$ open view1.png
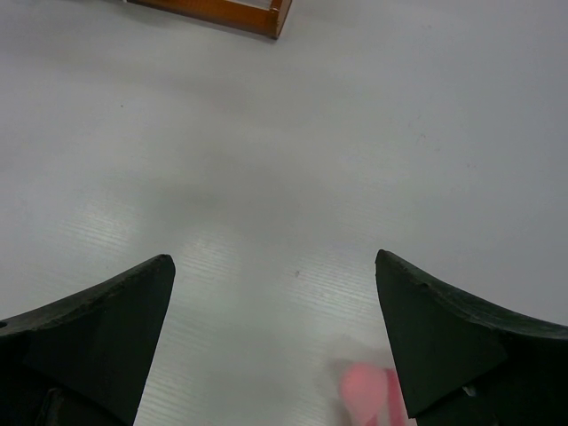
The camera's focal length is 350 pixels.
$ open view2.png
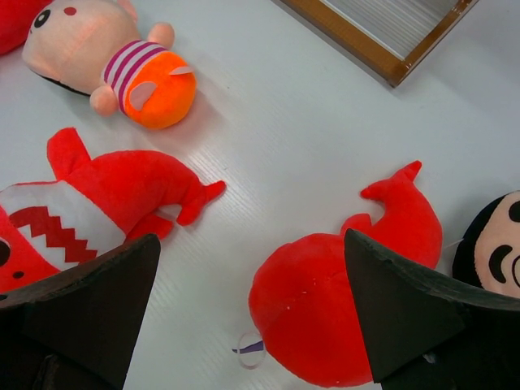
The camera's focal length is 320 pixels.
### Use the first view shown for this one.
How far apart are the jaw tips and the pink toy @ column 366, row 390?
About 6.6 inches

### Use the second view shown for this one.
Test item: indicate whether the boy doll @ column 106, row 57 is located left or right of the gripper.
Left

